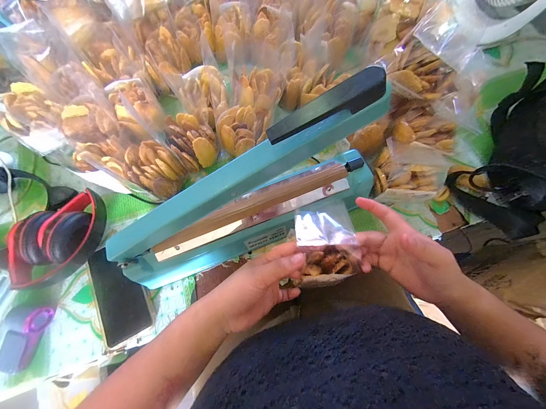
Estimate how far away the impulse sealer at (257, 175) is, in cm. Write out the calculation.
Edges: (111, 262), (391, 89)
Actual size ≈ 42.4 cm
Size in pixels = √((391 − 111)² + (262 − 89)²) = 329 px
Focal length ≈ 230 px
Distance = focal length × actual size / size in pixels = 230 × 42.4 / 329 = 29.6 cm
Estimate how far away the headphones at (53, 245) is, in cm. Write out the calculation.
Edges: (0, 260), (106, 210)
Actual size ≈ 19.7 cm
Size in pixels = √((106 − 0)² + (260 − 210)²) = 117 px
Distance = focal length × actual size / size in pixels = 230 × 19.7 / 117 = 38.7 cm
